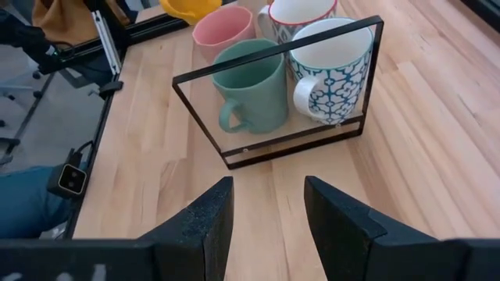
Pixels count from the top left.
Prompt: how much do we translate the arm in the plane perpendicular to the gripper's axis to target the blue-patterned white mug at (330, 62)
I need it in mm. Number only. Positive means right and up.
Response: 72, 42

Prompt: The red-rimmed white mug at (285, 26): lateral and vertical shift needed to align the TCP (mm)? Number only. Positive means right and up.
Response: 35, 79

Prompt: How far back from the lens is the red-rimmed white mug at (285, 26) (mm)? Number only.
Response: 305

Prompt: Would the hand remain short of the blue-patterned white mug at (330, 62) following a 80 millimeters forward move along its axis?
Response: Yep

